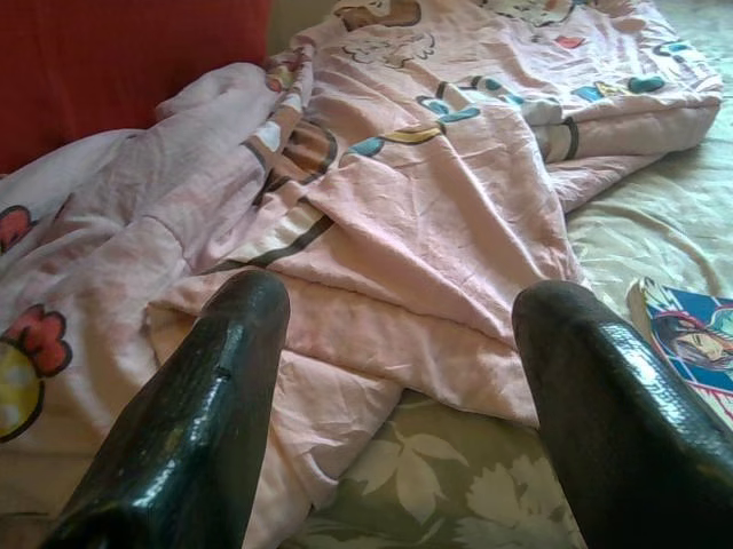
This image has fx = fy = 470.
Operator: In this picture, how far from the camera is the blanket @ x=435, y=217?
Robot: Approximately 37.3 cm.
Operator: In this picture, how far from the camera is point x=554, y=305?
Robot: Approximately 8.7 cm.
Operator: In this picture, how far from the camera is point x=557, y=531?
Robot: Approximately 29.4 cm.
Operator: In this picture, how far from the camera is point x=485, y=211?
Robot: Approximately 37.3 cm.
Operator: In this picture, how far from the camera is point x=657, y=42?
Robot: Approximately 78.1 cm.
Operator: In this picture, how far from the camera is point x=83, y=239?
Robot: Approximately 35.2 cm.
